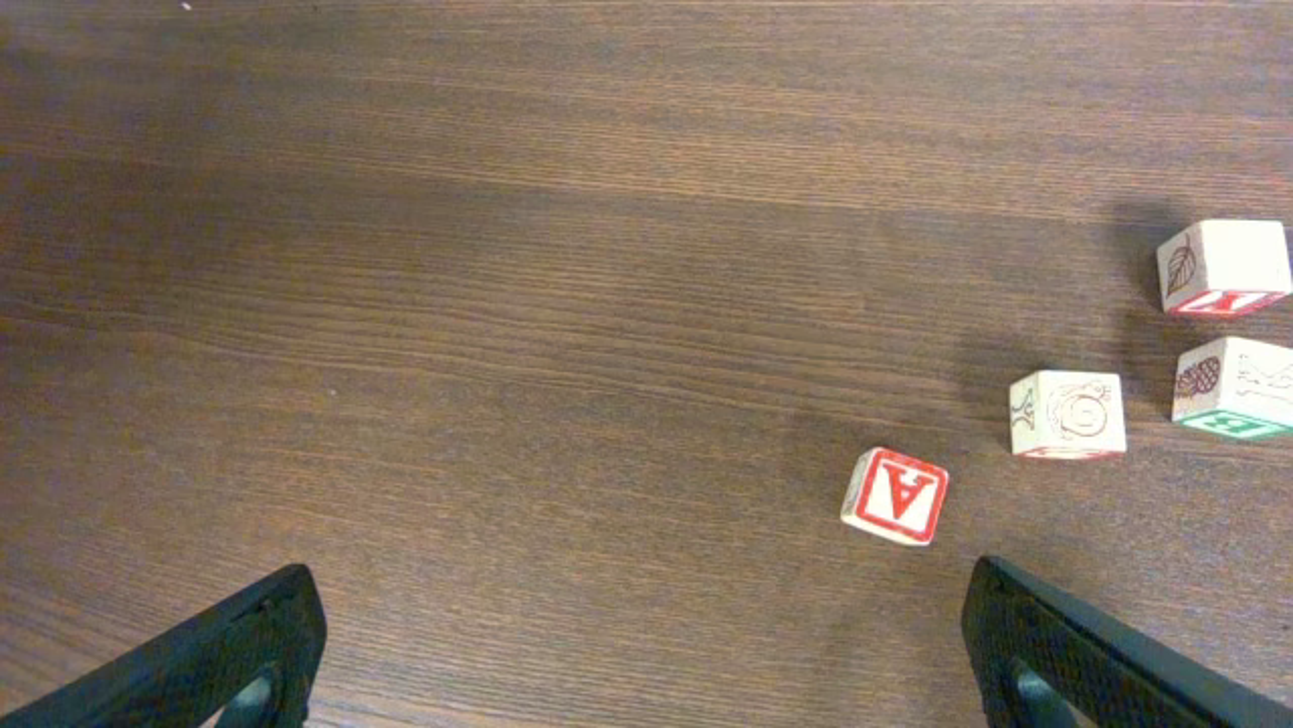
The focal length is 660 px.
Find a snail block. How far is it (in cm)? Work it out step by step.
Pixel: (1065, 403)
Endpoints: (1067, 373), (1067, 458)
Span in pixels = 458 − 373 = 85 px
Physical span ≈ 3.4 cm
Distance = focal length × physical span / span in pixels = 660 × 3.4 / 85 = 26.4 cm
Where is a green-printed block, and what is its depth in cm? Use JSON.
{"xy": [1227, 423], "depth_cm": 26.3}
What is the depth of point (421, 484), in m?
0.310
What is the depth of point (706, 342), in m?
0.314
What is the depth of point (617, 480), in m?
0.300
